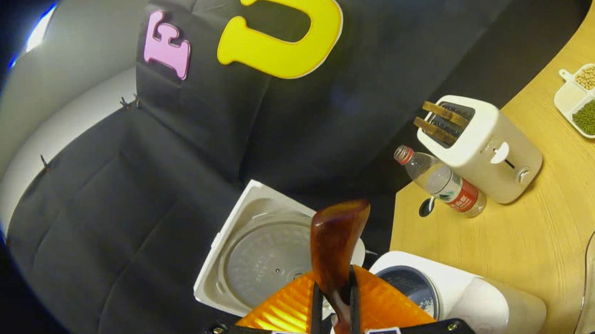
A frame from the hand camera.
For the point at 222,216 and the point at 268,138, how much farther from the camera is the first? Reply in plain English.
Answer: 17.6cm more distance.
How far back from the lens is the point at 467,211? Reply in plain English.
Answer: The point at 467,211 sits about 35.0cm away.
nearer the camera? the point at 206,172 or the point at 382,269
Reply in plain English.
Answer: Going with the point at 382,269.
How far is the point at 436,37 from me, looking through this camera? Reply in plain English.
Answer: Maybe 36.0cm.
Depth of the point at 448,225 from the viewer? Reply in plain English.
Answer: Roughly 41.6cm from the viewpoint.
